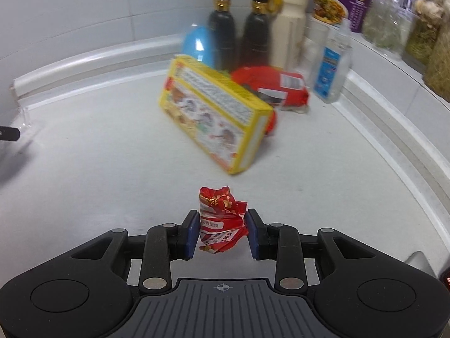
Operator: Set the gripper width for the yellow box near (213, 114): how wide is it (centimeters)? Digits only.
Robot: 8.0
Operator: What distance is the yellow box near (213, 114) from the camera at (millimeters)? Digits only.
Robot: 233
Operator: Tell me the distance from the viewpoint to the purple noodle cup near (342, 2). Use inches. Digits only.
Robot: 11.9
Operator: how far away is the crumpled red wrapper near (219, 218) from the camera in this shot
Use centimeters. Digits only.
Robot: 12.5
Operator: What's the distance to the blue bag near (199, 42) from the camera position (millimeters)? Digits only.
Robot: 307
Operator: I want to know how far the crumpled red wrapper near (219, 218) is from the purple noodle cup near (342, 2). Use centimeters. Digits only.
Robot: 40.8
